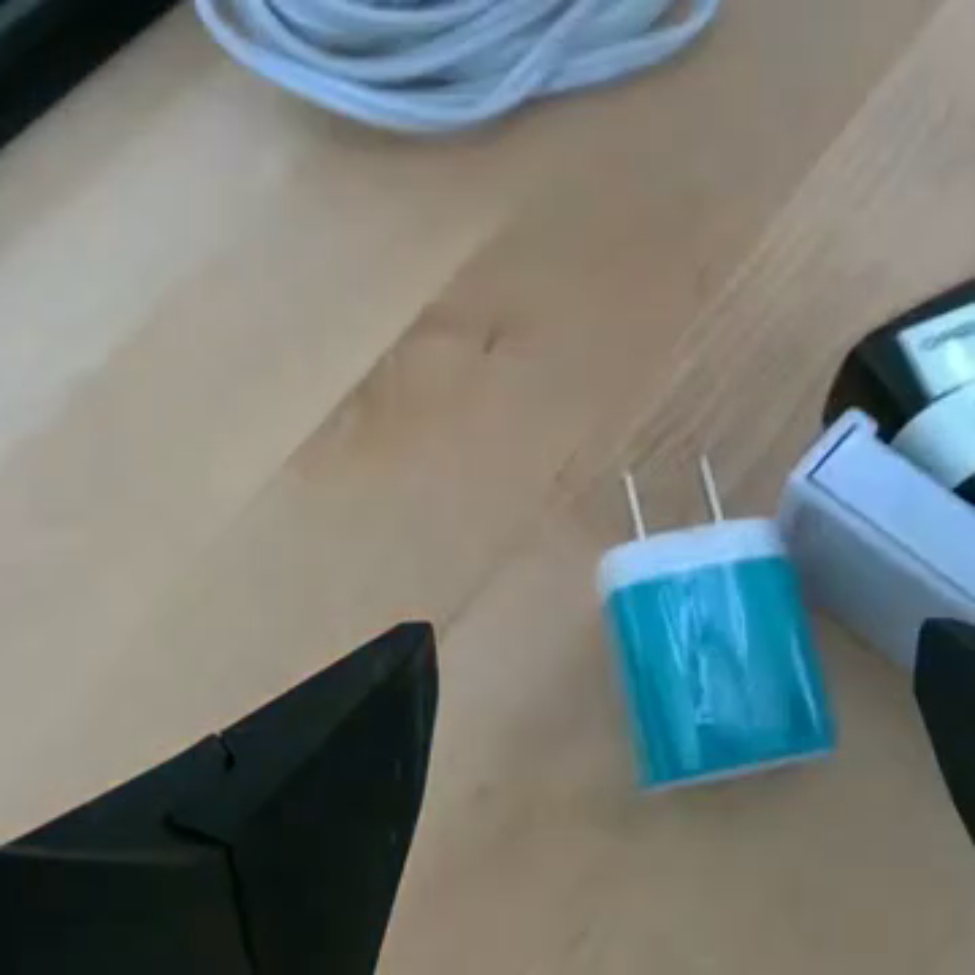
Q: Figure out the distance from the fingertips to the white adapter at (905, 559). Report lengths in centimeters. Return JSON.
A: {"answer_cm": 4.1}
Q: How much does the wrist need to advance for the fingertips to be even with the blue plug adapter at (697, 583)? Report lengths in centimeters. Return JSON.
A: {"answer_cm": 1.8}
